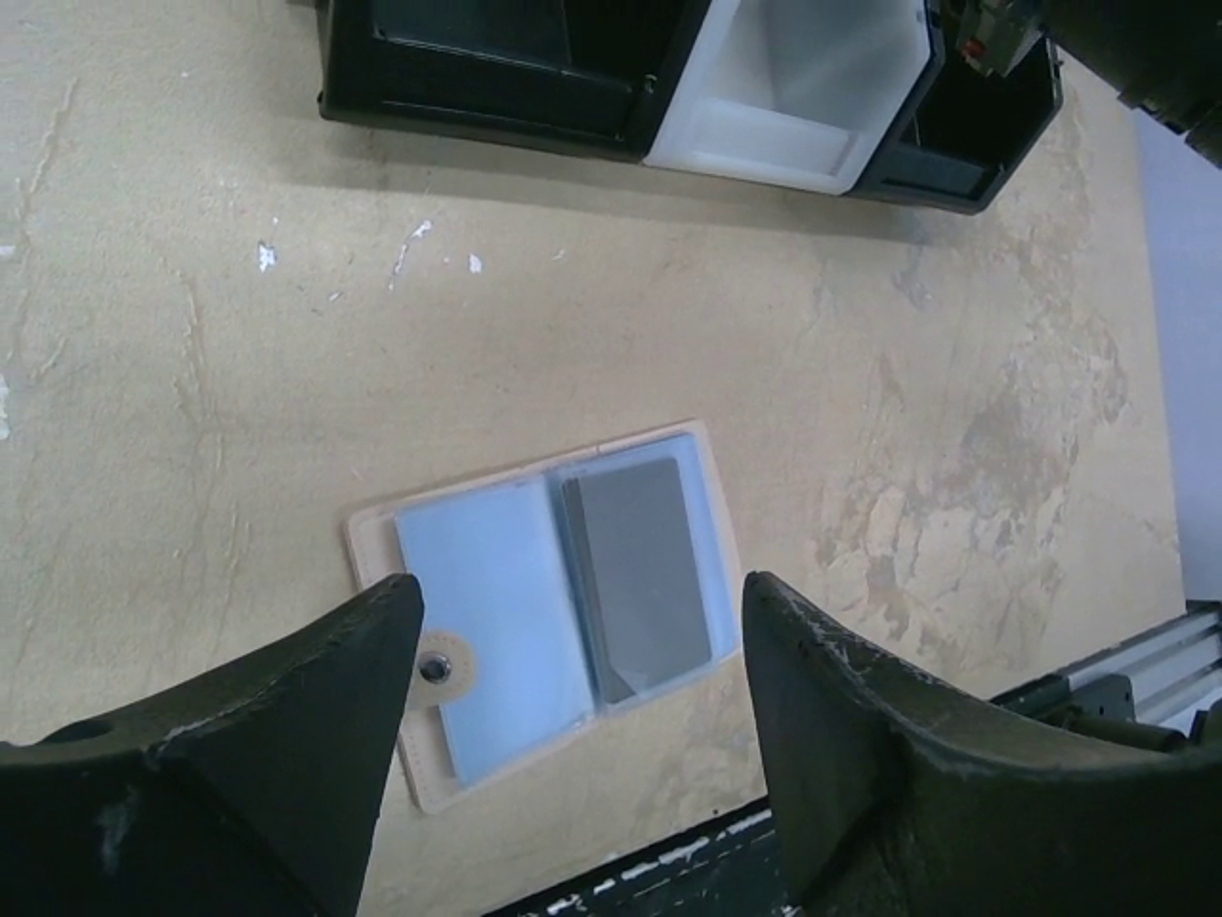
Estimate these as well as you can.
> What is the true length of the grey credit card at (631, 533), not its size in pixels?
approx. 8.5 centimetres
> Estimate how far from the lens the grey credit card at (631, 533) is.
approx. 28.8 centimetres
